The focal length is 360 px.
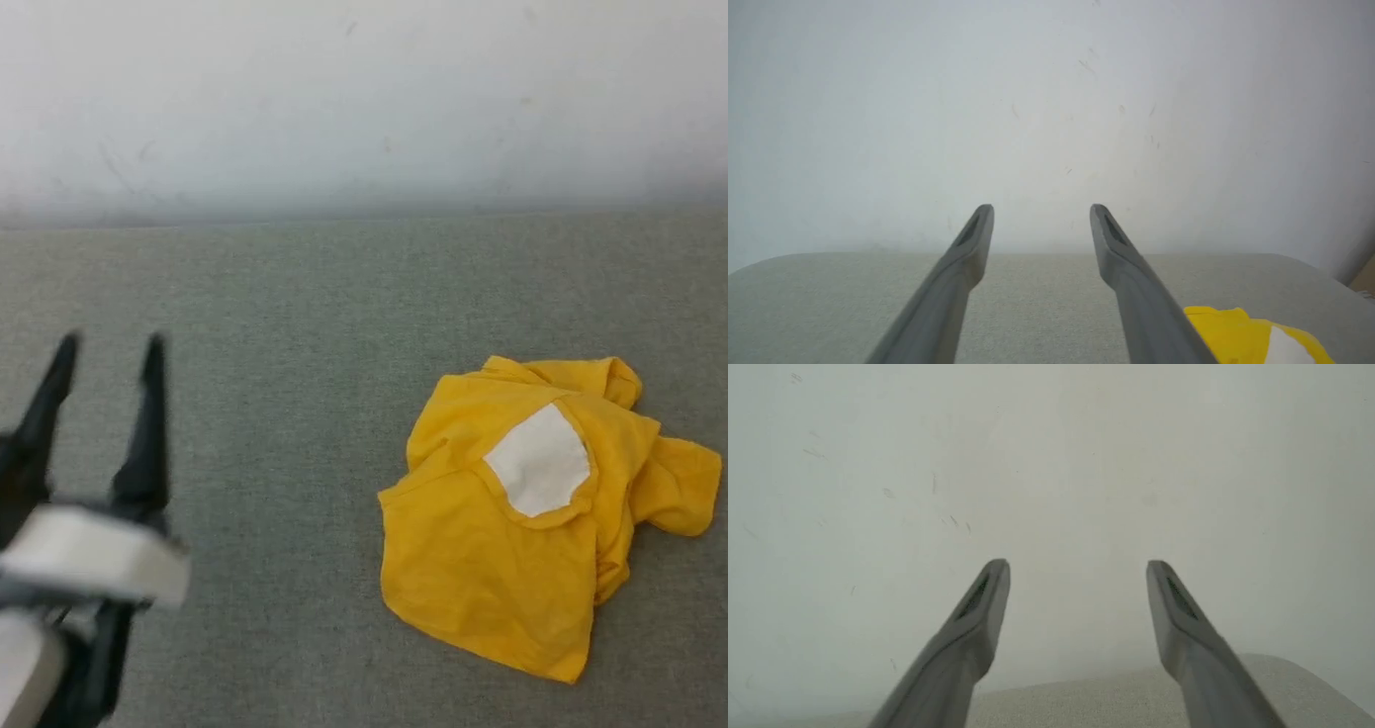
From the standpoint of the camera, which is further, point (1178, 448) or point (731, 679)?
point (731, 679)

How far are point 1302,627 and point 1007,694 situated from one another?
1.540 ft

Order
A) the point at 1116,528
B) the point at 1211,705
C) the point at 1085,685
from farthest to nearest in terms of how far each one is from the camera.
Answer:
the point at 1116,528 → the point at 1085,685 → the point at 1211,705

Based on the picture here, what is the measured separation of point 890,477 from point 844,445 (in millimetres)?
67

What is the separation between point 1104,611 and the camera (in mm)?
547

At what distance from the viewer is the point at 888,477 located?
19.09 inches

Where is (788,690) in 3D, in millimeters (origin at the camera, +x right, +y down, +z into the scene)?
(-402, 220, 582)

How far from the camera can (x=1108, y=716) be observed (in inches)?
15.02

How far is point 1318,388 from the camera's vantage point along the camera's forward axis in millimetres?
442

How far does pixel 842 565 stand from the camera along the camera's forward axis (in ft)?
1.714

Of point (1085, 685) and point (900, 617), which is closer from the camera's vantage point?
point (1085, 685)

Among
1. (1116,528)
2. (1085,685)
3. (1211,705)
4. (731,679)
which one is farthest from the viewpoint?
(731,679)

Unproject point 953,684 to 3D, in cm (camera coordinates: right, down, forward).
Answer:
(-2.0, 2.9, 7.9)

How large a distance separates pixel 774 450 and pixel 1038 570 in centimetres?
37.6

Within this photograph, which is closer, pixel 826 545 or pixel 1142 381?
pixel 1142 381

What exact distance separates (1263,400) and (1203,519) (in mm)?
179

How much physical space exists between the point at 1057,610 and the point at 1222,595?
0.834 feet

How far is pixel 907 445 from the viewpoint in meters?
0.472

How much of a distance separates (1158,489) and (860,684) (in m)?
0.534

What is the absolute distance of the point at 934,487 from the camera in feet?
1.603

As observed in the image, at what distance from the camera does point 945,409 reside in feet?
1.502

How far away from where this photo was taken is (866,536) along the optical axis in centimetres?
50.9

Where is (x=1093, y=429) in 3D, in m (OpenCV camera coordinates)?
(0.054, -0.153, 0.464)
